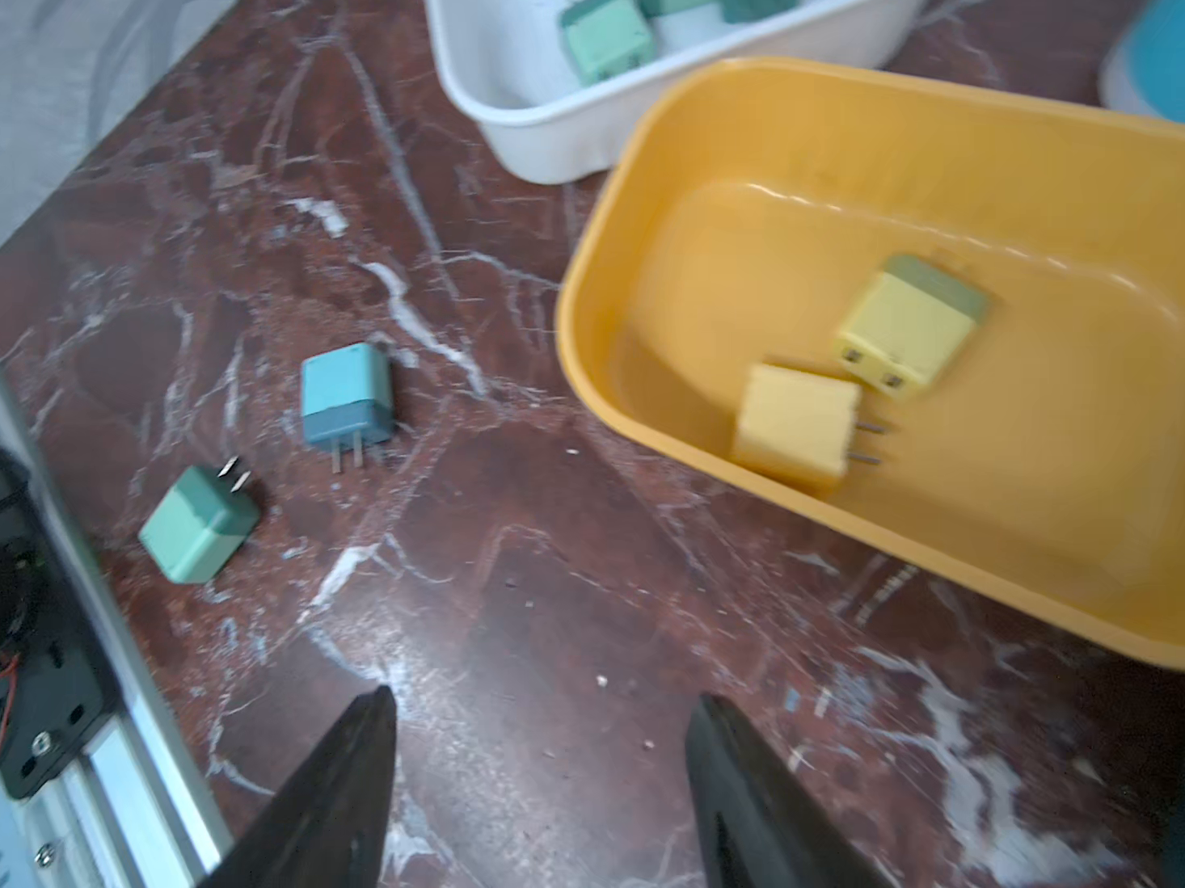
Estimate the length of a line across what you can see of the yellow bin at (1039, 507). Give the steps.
Real size ≈ 16.4 cm
Opposite edges: (928, 570), (1013, 95)
Size in pixels = √((1013 − 928)² + (570 − 95)²) = 483 px
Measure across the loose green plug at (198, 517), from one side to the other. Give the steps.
Real size ≈ 4.6 cm
Opposite edges: (167, 492), (238, 549)
Size in pixels = √((238 − 167)² + (549 − 492)²) = 91 px
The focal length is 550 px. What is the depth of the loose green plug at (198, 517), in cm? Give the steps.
Depth = focal length × real size ÷ size in pixels = 550 × 4.6 ÷ 91 = 27.8 cm
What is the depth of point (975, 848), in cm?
19.8
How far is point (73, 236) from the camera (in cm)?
40.4
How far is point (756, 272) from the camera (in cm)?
26.8
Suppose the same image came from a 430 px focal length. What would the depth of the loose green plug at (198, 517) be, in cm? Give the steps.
Depth = focal length × real size ÷ size in pixels = 430 × 4.6 ÷ 91 = 21.7 cm
